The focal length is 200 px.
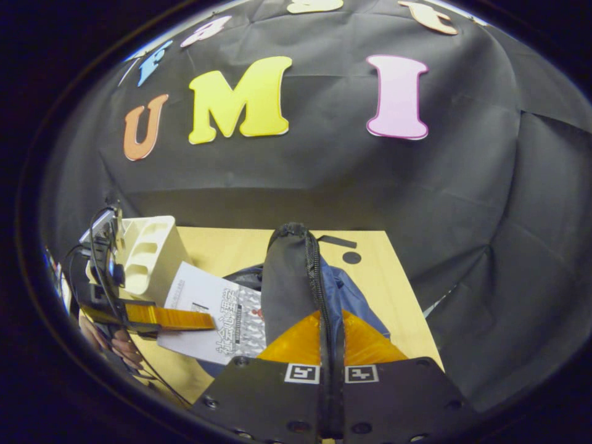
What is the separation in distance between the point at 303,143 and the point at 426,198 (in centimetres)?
40.7

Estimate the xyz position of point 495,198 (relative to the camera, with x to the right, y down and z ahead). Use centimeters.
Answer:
(63.9, -11.6, 42.1)

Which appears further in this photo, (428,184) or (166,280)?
(428,184)

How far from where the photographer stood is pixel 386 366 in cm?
5.7

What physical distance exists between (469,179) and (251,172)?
0.673 m

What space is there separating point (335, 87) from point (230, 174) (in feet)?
1.392

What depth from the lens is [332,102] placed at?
0.444 metres

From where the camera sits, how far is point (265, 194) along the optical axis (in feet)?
2.089

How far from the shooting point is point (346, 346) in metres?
0.084

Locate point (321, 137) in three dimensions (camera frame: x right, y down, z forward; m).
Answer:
(0.060, -0.262, 0.505)

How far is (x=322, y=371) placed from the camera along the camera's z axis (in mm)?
62

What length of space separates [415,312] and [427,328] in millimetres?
56

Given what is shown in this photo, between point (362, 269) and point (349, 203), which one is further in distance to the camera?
point (349, 203)

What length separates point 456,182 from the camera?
460 mm

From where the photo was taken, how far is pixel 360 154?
50.5 centimetres

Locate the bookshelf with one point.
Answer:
(148, 253)

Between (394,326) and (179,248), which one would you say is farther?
(179,248)

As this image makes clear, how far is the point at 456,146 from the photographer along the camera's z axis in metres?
0.406
